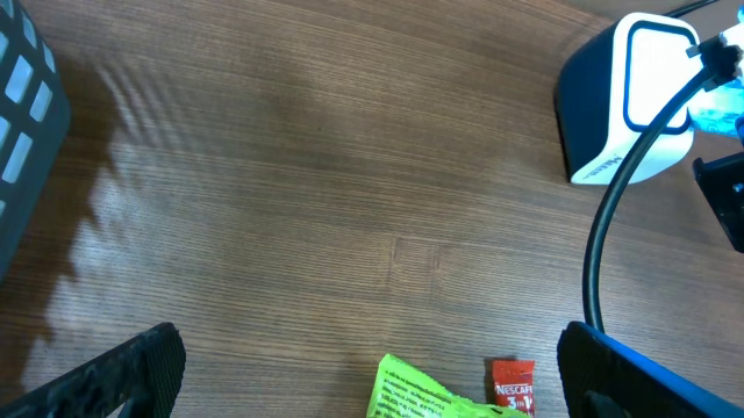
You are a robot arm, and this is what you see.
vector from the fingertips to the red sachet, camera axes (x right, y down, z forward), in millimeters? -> (109, 91, 194)
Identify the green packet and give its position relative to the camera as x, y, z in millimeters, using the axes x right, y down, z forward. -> (24, 122, 246)
